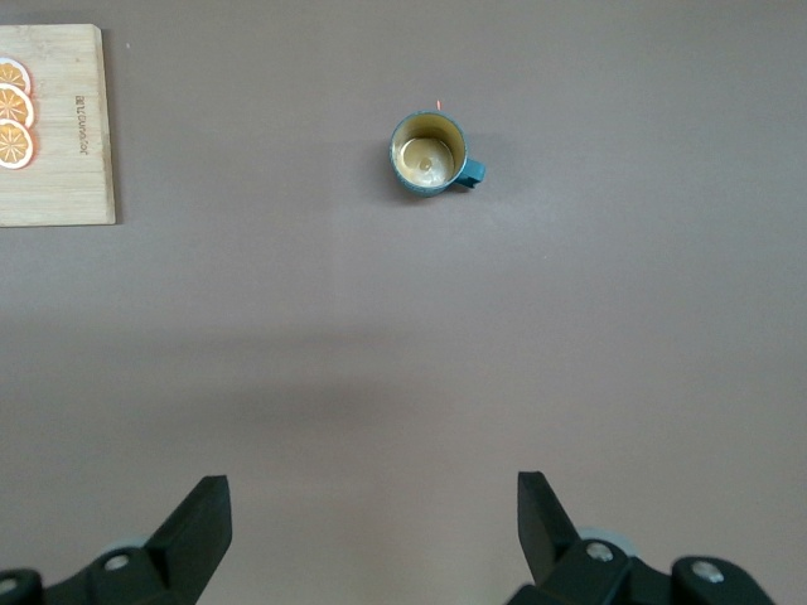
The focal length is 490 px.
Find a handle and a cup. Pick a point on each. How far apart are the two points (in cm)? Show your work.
Handle: pixel (472, 175), depth ≈ 57.0 cm
Cup: pixel (430, 158), depth ≈ 60.7 cm
Gap across the image ≈ 5.6 cm
Depth gap = 60.7 - 57.0 = 3.7 cm
Distance = sqrt(gap across the image^2 + depth gap^2) = sqrt(5.6^2 + 3.7^2) = 6.7 cm
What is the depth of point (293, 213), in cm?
61.8
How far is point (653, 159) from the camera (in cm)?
60.2
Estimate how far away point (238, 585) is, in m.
0.66
